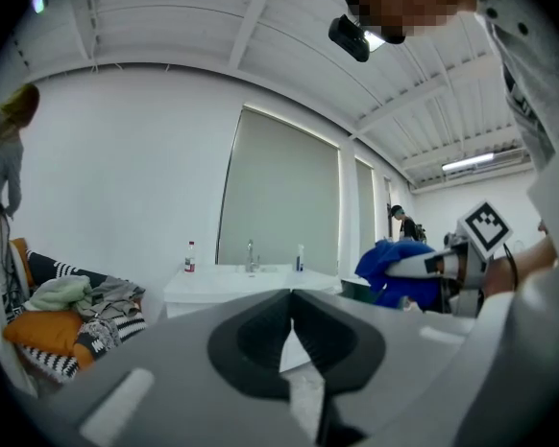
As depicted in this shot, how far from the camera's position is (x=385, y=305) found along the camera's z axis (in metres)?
0.173

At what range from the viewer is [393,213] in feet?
6.989

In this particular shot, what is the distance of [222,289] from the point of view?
0.650m

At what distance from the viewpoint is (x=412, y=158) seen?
2251 millimetres

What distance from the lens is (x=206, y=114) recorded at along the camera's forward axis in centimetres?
109.3

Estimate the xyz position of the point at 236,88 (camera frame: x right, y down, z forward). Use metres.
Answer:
(-0.501, -1.508, 1.226)

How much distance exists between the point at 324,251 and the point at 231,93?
7.052ft

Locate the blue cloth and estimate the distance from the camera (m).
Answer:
(385, 253), 0.180 m

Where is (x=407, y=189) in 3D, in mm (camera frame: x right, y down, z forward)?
(3507, -911, 3081)

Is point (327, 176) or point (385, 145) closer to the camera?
point (327, 176)

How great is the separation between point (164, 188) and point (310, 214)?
1470 mm

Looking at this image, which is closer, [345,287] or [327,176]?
[345,287]

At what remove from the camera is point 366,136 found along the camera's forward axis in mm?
1896

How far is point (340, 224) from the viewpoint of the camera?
75.16 inches

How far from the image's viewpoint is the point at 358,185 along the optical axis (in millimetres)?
2194

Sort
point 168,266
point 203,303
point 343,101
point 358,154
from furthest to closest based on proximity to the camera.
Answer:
point 358,154, point 343,101, point 168,266, point 203,303

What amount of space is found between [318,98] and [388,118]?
1007 mm

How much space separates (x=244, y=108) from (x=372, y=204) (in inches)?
99.76
